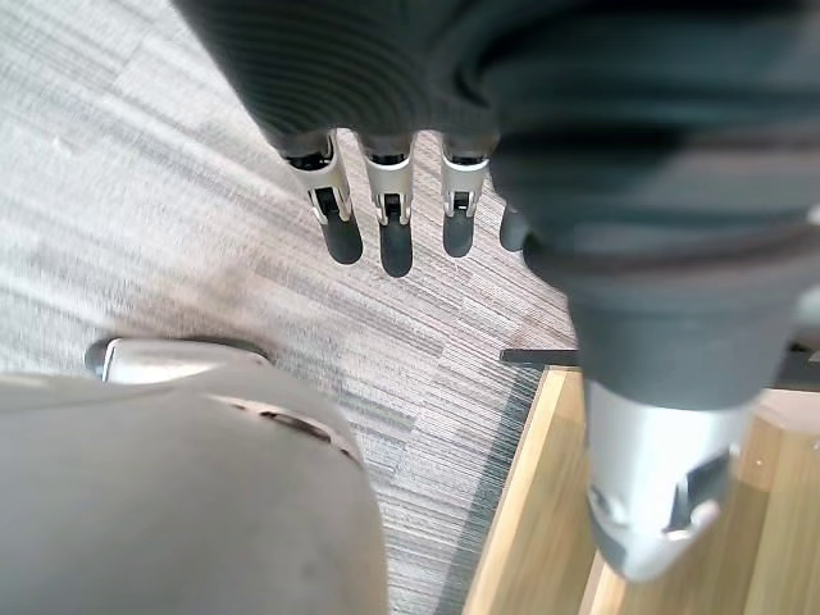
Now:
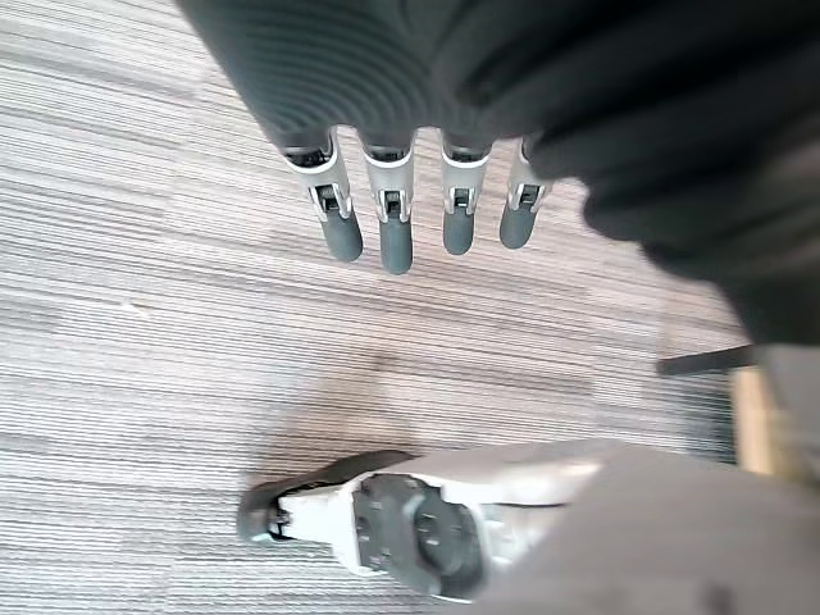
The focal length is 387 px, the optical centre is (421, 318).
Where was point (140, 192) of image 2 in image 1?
[100, 48]
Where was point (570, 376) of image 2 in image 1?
[426, 336]
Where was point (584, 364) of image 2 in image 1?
[442, 331]
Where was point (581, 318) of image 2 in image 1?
[454, 294]
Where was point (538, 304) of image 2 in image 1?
[423, 270]
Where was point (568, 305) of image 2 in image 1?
[448, 280]
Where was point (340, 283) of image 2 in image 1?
[250, 190]
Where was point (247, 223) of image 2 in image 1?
[186, 108]
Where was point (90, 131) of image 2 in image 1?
out of view
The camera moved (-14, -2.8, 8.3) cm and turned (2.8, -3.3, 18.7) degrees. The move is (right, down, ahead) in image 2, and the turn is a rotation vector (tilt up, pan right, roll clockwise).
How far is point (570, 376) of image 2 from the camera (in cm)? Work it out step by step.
Match in image 1: (426, 336)
Lens distortion: small
Corrected for the turn = (426, 336) rotated by (-2.8, 3.3, -18.7) degrees = (457, 349)
Parallax in x = 457 - 570 = -113 px
Pixels from centre = 457 - 421 = 36 px
Depth = (focal length * move right - pixels from centre * move ahead) / parallax = (387 * (-14) - 36 * 8.3) / (-113) = (-5418 - 298.8) / (-113) = -5716.8 / (-113) = 50.6 cm
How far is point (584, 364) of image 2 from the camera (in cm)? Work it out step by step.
Match in image 1: (442, 331)
Lens distortion: small
Corrected for the turn = (442, 331) rotated by (-2.8, 3.3, -18.7) degrees = (470, 339)
Parallax in x = 470 - 584 = -114 px
Pixels from centre = 470 - 421 = 49 px
Depth = (focal length * move right - pixels from centre * move ahead) / parallax = (387 * (-14) - 49 * 8.3) / (-114) = (-5418 - 406.7) / (-114) = -5824.7 / (-114) = 51.1 cm
